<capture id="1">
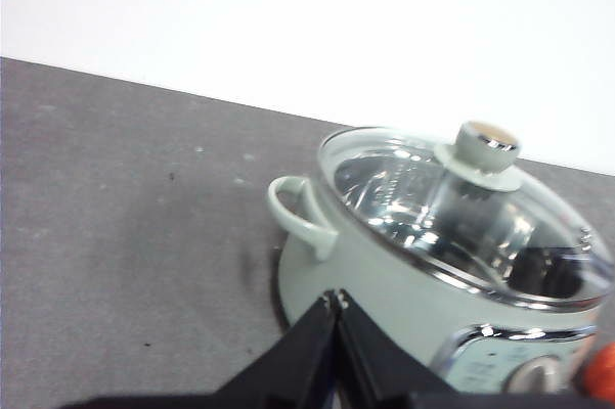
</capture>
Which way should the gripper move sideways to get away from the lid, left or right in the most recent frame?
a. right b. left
b
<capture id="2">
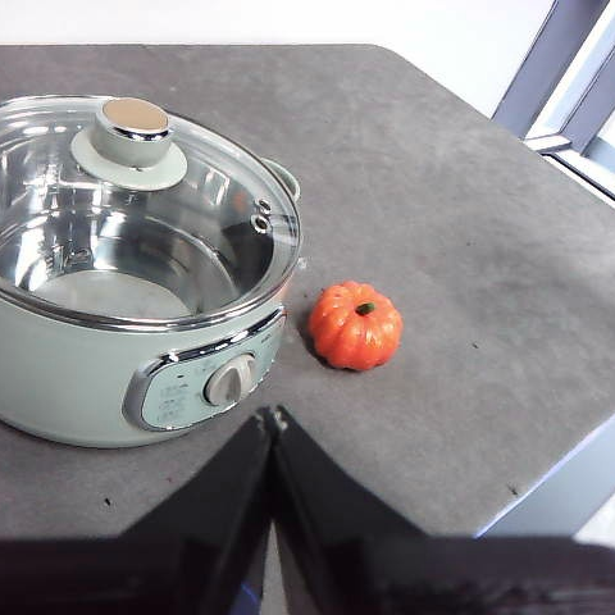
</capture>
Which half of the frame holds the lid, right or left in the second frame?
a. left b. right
a
